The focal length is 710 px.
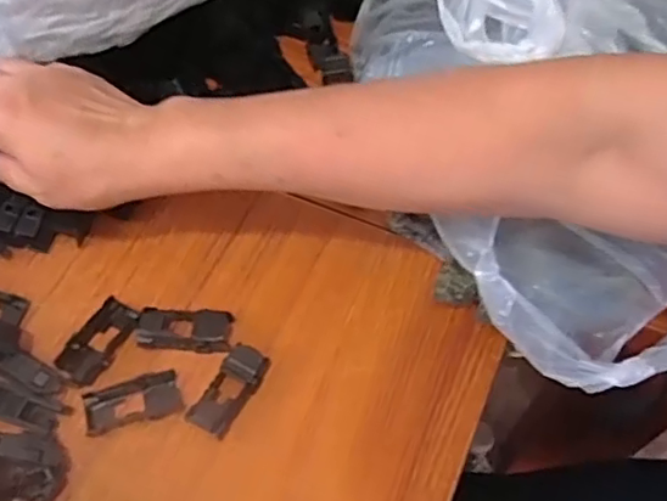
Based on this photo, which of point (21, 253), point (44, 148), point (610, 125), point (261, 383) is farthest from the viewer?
point (21, 253)

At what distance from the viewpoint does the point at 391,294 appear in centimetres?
44.6

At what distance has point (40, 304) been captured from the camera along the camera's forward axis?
1.429 ft

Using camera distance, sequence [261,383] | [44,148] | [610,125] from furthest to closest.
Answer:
[261,383] → [44,148] → [610,125]

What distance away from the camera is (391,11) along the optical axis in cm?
51.6

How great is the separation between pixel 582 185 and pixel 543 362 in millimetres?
116

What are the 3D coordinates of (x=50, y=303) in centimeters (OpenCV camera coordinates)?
(-17.4, 3.3, 43.6)

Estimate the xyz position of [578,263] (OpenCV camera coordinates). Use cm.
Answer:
(14.5, 0.8, 42.1)

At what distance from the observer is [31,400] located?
15.51 inches

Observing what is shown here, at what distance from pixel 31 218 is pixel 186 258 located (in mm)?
98

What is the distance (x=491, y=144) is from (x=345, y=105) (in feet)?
0.24

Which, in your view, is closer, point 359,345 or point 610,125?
point 610,125

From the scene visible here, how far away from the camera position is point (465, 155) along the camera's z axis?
0.34m

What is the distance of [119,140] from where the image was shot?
366mm

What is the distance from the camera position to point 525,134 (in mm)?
333

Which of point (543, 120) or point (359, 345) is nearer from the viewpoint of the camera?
point (543, 120)

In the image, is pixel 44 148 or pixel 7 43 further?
pixel 7 43

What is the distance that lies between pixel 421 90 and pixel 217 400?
200 millimetres

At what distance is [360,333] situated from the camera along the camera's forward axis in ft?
1.41

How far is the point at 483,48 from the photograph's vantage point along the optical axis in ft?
1.17

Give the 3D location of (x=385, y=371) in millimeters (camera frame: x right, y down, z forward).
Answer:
(31, 72, 420)

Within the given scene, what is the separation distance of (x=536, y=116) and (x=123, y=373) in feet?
0.86

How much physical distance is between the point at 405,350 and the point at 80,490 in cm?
19.7
